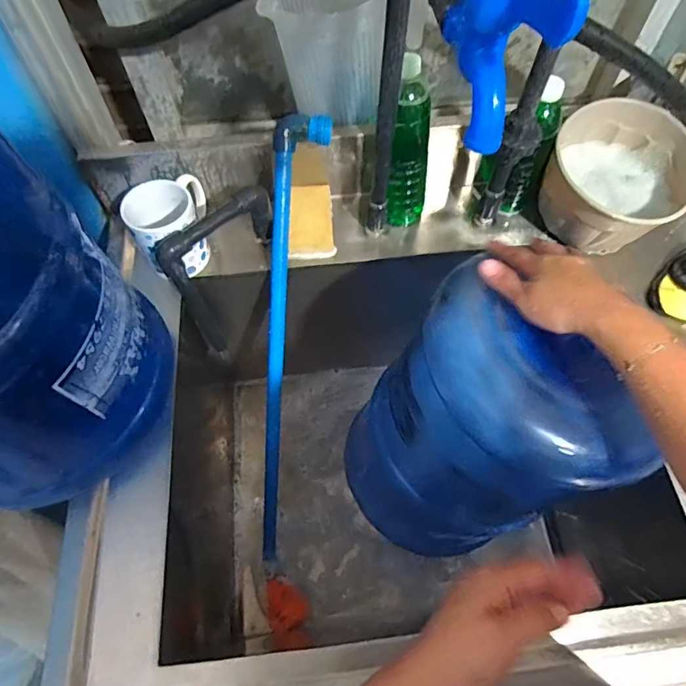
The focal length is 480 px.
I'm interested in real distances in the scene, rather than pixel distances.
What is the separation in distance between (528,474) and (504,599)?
0.134 m

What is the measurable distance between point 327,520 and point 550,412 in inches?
20.27

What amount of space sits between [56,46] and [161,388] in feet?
1.412

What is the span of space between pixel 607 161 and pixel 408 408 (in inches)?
16.77

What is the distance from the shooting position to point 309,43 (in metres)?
0.517

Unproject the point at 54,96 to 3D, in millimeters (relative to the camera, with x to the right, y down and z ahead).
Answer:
(-342, -292, 569)

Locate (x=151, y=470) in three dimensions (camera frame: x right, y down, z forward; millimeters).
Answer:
(-195, 130, 492)

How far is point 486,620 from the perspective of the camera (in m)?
0.310

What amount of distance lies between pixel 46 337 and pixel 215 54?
481 mm

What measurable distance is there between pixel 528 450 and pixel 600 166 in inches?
16.55

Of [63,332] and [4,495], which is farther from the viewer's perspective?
[4,495]

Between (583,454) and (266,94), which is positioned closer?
(583,454)

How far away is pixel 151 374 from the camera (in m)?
0.476

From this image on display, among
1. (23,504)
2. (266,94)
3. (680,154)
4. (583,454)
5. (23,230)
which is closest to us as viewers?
(23,230)

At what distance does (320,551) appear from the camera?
2.577ft

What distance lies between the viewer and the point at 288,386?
89.9cm

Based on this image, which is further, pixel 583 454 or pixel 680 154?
pixel 680 154

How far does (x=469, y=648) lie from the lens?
307mm

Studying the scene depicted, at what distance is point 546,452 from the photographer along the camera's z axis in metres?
0.396

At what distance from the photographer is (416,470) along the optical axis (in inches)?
20.28

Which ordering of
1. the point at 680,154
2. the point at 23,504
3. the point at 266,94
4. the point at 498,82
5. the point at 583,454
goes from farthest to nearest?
1. the point at 266,94
2. the point at 680,154
3. the point at 23,504
4. the point at 583,454
5. the point at 498,82

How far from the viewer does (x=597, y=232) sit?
58.3 centimetres

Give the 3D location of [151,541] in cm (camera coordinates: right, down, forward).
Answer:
(-18.7, 19.4, 47.0)
